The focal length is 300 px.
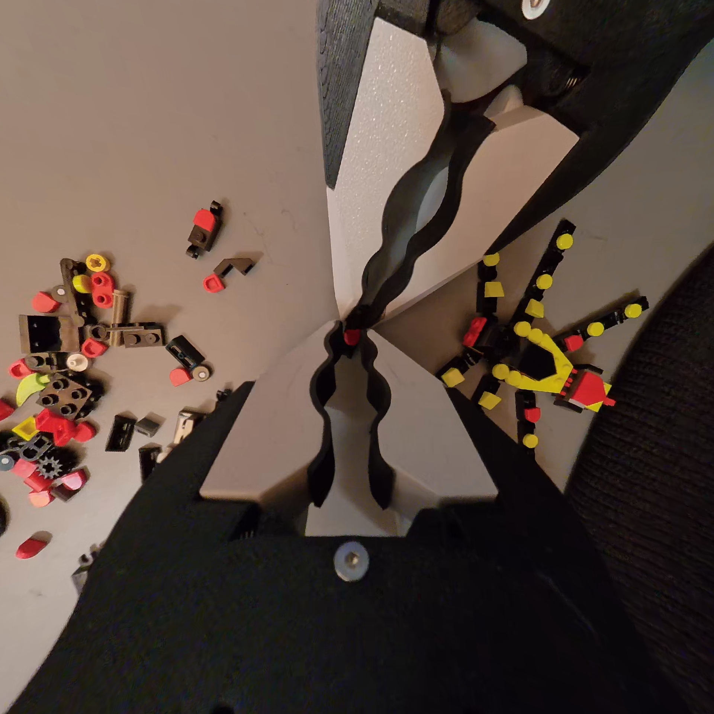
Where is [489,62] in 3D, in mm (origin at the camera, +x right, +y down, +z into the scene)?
(39, -87, 89)

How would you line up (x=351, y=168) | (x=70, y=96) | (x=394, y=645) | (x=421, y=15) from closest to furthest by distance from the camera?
1. (x=394, y=645)
2. (x=421, y=15)
3. (x=351, y=168)
4. (x=70, y=96)

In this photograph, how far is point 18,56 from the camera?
12.3 cm

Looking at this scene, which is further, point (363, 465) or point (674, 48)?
point (363, 465)

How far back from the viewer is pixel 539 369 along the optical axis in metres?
0.154

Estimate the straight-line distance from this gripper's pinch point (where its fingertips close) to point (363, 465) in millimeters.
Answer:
76

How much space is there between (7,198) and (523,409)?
266mm

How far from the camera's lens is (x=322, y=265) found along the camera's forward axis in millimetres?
152

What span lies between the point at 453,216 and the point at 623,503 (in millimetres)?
178

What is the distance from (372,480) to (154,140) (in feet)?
0.557

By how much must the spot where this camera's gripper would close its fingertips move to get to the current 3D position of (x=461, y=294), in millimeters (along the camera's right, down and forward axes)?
(57, -20, 12)

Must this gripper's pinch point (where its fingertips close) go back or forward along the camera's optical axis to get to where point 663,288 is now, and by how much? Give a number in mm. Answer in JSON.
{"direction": "forward", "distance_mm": 33}

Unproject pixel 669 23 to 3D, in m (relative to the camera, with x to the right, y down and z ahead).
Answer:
(0.070, -0.074, 0.067)

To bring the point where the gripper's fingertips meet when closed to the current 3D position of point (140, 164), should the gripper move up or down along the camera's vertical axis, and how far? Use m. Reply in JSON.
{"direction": "up", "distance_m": 0.072}

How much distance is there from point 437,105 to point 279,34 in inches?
4.44

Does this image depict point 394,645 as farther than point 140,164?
No

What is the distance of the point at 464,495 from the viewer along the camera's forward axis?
64mm

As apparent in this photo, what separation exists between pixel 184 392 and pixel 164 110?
12.8 cm

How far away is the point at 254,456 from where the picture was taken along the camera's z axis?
0.238 feet

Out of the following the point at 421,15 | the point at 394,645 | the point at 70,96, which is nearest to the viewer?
the point at 394,645

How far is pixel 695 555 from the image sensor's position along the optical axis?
146 millimetres

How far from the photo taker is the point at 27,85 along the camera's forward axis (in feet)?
0.407

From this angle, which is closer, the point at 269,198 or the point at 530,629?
the point at 530,629

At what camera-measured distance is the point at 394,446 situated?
0.075 metres

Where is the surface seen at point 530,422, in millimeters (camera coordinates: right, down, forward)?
(101, 38, 174)

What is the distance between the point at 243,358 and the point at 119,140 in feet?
0.356

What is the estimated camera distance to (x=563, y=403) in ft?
0.532
